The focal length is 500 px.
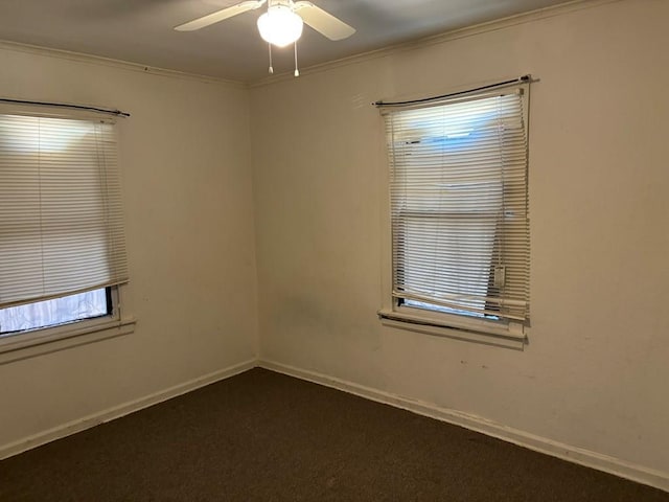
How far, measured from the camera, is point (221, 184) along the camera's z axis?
3.93m

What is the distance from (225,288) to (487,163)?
2278 mm

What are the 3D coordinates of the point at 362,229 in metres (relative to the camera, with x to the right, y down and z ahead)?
(0.19, -0.15, 3.47)

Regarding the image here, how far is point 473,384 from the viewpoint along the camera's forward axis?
3064 millimetres

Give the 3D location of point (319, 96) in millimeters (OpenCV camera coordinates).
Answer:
(-110, -1115, 3592)

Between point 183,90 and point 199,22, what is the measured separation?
176 centimetres

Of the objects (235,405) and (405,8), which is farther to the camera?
(235,405)

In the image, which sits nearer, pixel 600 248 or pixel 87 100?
pixel 600 248

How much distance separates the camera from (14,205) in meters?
2.86

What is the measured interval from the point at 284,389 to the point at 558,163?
2.47m

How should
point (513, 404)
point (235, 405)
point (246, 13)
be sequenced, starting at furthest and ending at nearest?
point (235, 405)
point (513, 404)
point (246, 13)

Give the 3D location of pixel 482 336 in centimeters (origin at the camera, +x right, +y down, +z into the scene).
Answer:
(89, 51, 297)

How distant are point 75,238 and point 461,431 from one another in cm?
268

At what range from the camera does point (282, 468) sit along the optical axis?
273 centimetres

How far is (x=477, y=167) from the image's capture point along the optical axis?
286cm

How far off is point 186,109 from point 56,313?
1673 mm

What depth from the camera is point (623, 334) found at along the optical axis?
8.20 feet

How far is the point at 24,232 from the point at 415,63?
8.37ft

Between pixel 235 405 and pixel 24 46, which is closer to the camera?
pixel 24 46

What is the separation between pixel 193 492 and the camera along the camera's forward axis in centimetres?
253

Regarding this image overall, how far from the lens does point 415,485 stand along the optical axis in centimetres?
254

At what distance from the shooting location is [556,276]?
2670 mm

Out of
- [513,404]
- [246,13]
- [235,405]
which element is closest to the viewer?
[246,13]
